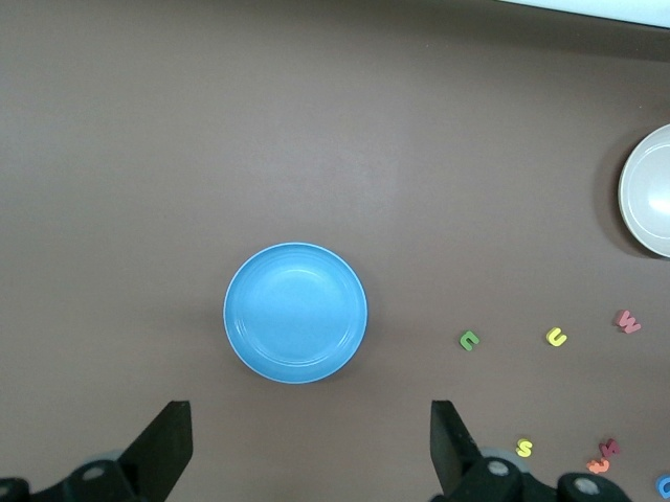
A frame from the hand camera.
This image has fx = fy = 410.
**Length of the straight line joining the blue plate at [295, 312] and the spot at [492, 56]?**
461 millimetres

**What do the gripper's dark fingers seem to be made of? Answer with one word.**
Plastic

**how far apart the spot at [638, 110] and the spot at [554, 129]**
129 millimetres

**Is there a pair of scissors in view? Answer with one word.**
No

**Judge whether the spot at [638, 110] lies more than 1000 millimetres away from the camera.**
nope

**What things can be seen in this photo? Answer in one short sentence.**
A blue plate, part of a white dish, several small colourful letters and two black gripper fingers are on or above a grey-brown surface.

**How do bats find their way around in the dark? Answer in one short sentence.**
Many bats make high-pitched calls and listen for the echoes.

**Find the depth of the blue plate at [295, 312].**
580 millimetres

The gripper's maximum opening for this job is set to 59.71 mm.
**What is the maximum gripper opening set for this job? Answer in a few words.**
59.71 mm

